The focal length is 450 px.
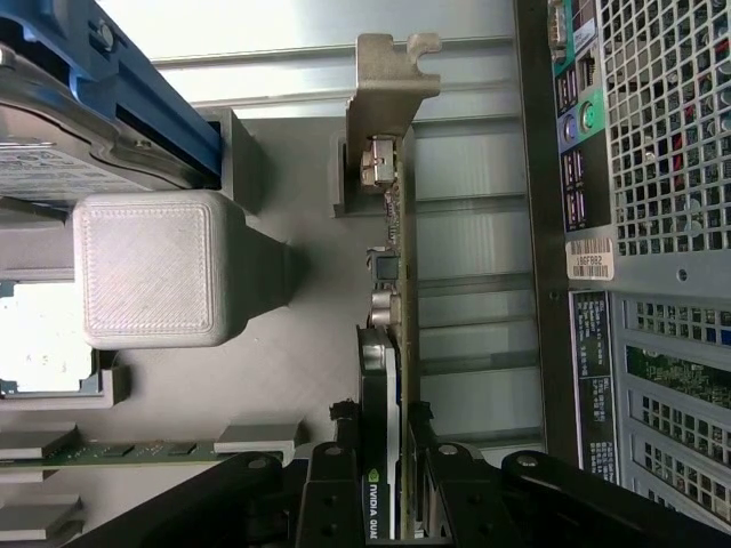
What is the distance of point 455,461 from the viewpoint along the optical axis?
0.10 meters

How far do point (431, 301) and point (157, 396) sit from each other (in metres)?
0.14

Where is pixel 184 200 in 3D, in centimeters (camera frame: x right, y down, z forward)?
(-3.2, -1.4, 8.0)

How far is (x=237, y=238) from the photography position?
0.285ft

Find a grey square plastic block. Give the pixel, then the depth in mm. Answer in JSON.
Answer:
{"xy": [150, 268], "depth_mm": 79}

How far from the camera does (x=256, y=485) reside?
0.09 meters

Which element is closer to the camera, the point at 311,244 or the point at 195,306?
the point at 195,306

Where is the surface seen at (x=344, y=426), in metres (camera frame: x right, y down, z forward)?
(-0.006, 0.042, 0.128)

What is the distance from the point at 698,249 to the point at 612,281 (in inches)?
1.73

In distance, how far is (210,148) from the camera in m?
0.17

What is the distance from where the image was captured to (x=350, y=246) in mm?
221

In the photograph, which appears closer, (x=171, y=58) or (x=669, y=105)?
(x=669, y=105)

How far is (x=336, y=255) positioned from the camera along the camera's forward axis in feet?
0.72

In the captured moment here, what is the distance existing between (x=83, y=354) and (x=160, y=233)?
159 millimetres

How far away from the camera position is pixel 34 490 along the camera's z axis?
0.22 m

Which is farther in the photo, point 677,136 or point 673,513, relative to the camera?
point 677,136

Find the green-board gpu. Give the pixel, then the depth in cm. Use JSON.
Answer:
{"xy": [379, 378], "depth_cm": 14.2}

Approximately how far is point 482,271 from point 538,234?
32mm

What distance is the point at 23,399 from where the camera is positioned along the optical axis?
205 mm
